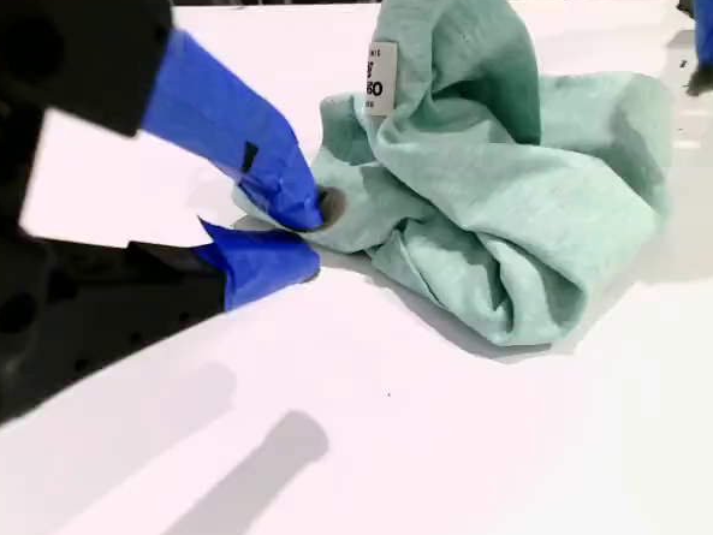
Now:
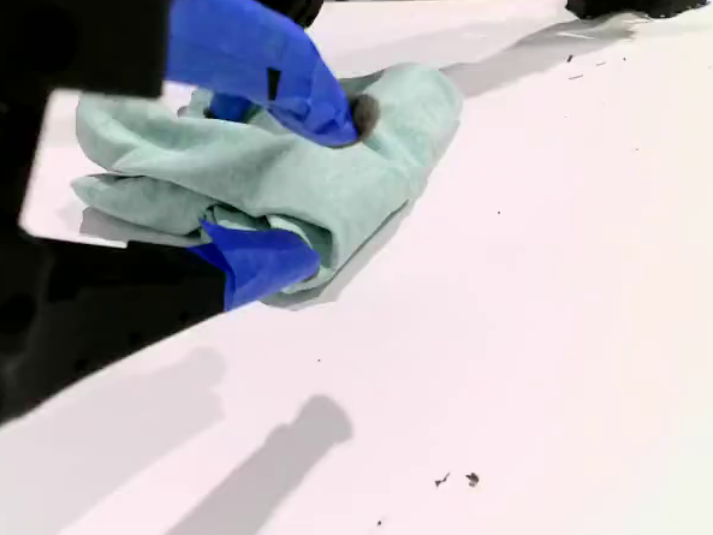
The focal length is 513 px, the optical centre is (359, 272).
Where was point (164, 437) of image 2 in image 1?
[235, 471]
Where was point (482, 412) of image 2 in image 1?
[603, 499]
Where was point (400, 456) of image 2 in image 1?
out of view
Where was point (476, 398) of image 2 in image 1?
[595, 479]
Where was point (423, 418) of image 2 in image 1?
[528, 496]
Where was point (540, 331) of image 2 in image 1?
[680, 401]
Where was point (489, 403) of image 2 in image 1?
[613, 488]
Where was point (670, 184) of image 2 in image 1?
out of view
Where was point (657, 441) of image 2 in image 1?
out of view
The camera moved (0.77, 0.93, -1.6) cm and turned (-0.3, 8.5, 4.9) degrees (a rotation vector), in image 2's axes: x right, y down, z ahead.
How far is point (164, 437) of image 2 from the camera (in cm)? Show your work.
Match in image 1: (235, 471)
Lens distortion: too large to triangulate
Depth ~ 14.9 cm
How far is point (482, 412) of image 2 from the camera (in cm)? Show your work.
Match in image 1: (603, 499)
Lens distortion: too large to triangulate
Depth ~ 14.4 cm
